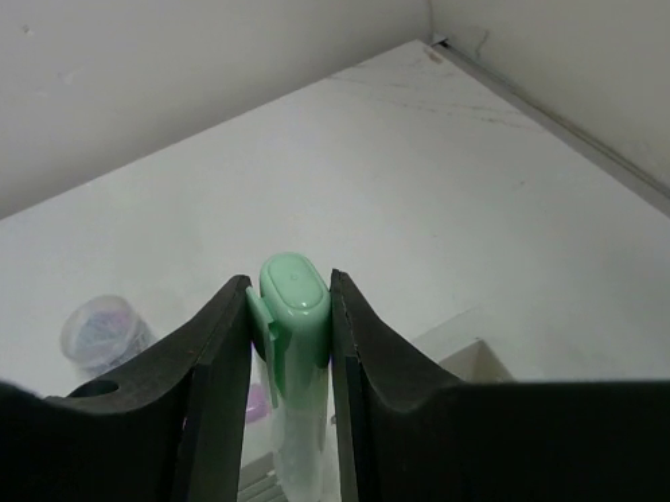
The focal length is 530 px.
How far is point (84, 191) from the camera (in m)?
0.621
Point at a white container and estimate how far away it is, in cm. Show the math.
Pixel: (104, 334)
Edges: (68, 357), (136, 312)
Size in the image = √((136 − 68)² + (357 − 312)²) = 82 px
Actual size ≈ 6.0 cm
Distance = focal length × actual size / size in the image = 530 × 6.0 / 82 = 38.8 cm
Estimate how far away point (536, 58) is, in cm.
53.6
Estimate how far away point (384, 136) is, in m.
0.558
